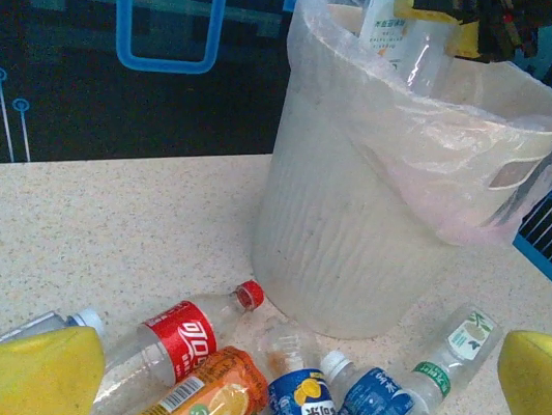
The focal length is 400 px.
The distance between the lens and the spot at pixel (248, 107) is 64.9 cm.
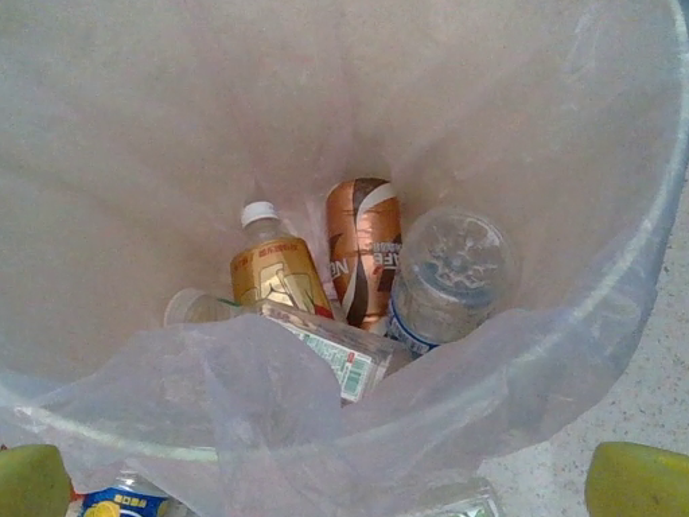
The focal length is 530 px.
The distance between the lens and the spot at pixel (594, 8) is 19.5 cm.
